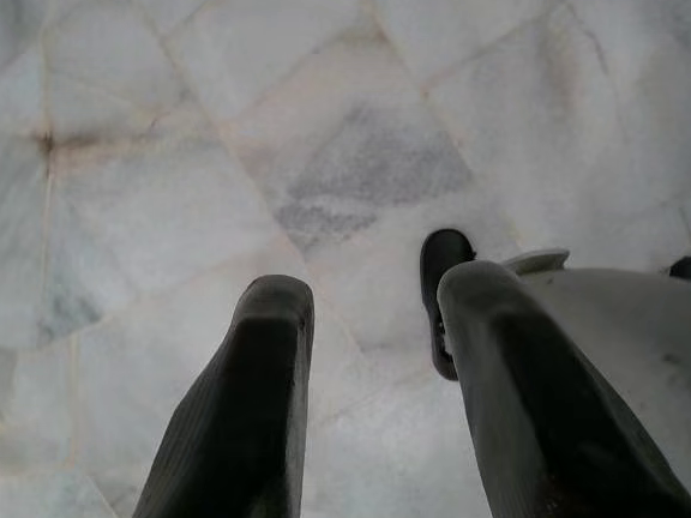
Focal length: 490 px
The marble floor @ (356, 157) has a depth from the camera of 63.4 cm.
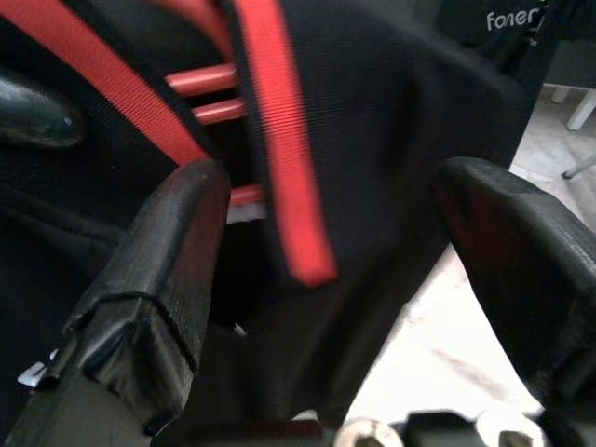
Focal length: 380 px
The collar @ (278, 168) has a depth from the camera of 11.1 cm.
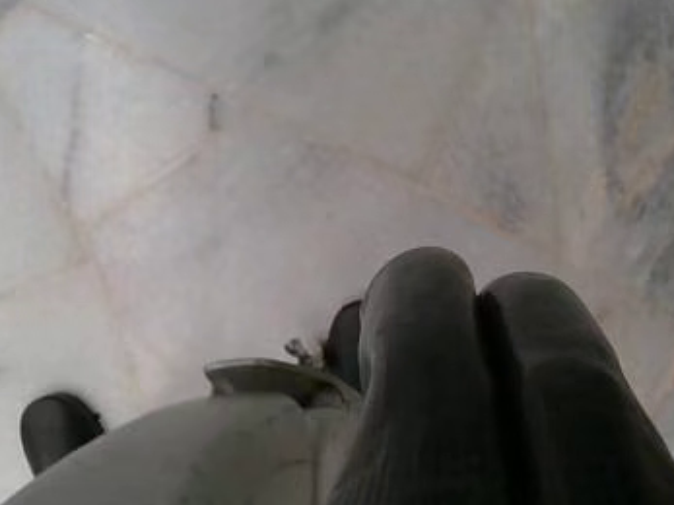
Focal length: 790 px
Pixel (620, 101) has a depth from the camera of 59.9 cm.
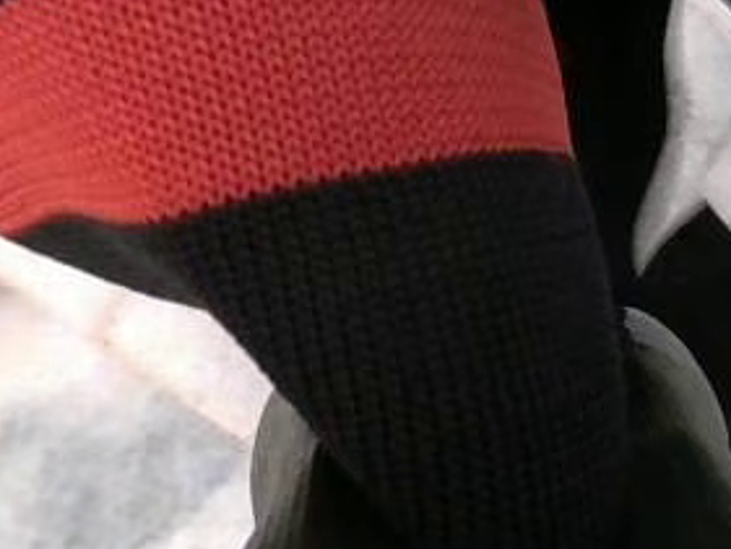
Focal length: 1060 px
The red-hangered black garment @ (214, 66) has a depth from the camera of 5.7 cm.
